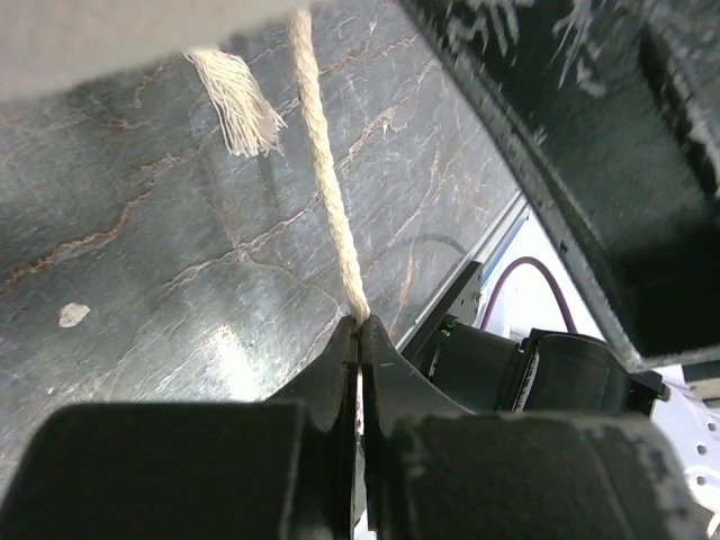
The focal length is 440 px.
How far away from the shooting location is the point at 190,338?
0.15m

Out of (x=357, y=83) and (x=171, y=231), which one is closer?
(x=171, y=231)

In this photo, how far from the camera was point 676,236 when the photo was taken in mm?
74

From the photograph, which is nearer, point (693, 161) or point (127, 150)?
point (693, 161)

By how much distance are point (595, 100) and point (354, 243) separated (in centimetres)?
16.3

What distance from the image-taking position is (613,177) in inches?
2.76

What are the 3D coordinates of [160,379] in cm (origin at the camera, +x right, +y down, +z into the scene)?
(-6.6, 3.5, 14.0)

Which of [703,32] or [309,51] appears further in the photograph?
[309,51]

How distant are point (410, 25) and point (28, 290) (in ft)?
0.63

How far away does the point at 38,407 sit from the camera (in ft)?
0.36

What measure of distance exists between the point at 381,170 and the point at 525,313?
49.3 centimetres

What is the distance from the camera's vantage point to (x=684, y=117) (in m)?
0.06

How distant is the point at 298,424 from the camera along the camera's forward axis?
0.03 m

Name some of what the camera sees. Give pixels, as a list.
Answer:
- cord [324, 168]

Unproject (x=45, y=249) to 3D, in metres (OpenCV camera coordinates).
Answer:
(-0.075, -0.005, 0.102)

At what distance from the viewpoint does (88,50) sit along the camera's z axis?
0.323 feet

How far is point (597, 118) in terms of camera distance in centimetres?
6.5

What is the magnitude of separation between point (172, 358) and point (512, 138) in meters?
0.12
